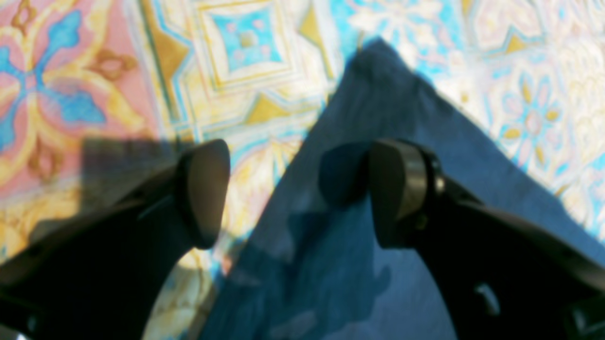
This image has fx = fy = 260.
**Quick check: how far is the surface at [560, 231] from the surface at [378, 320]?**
roughly 0.152 metres

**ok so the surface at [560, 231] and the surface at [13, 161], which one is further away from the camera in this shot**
the surface at [560, 231]

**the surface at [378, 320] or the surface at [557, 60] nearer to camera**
the surface at [378, 320]

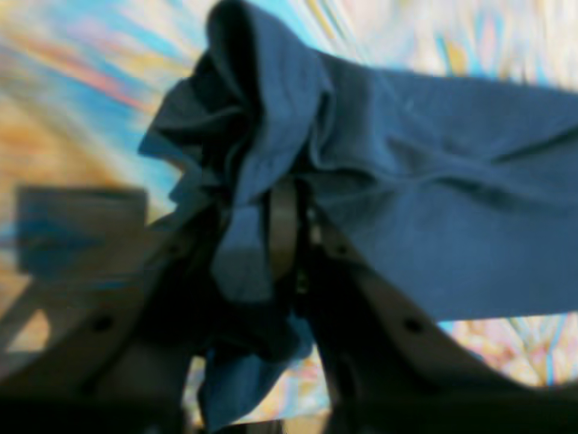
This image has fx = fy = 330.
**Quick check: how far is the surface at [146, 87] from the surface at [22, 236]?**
roughly 0.071 metres

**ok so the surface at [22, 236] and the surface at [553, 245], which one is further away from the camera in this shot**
the surface at [553, 245]

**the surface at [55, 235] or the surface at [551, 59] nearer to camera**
the surface at [55, 235]

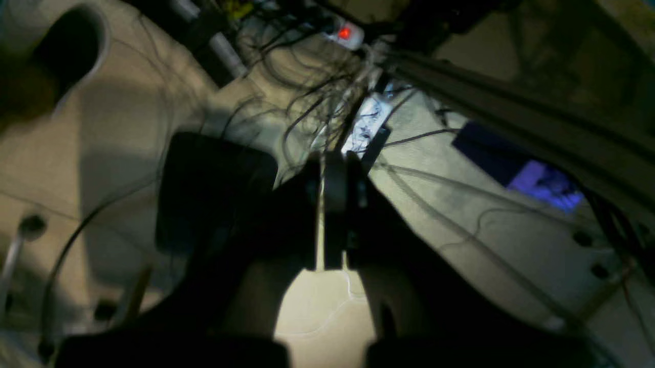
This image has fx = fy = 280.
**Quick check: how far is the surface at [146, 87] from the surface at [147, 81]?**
roughly 0.008 metres

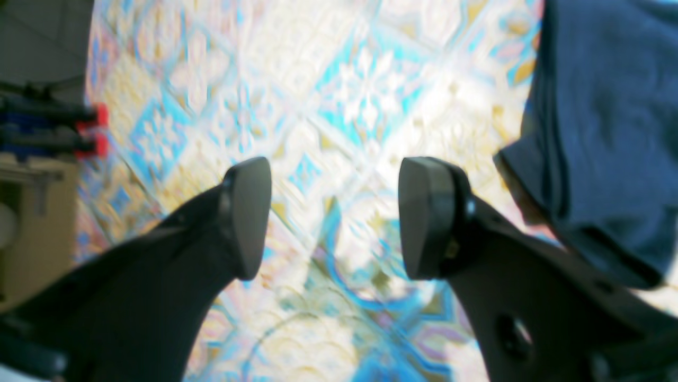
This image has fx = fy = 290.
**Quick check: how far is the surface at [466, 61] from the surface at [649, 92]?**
roughly 0.105 metres

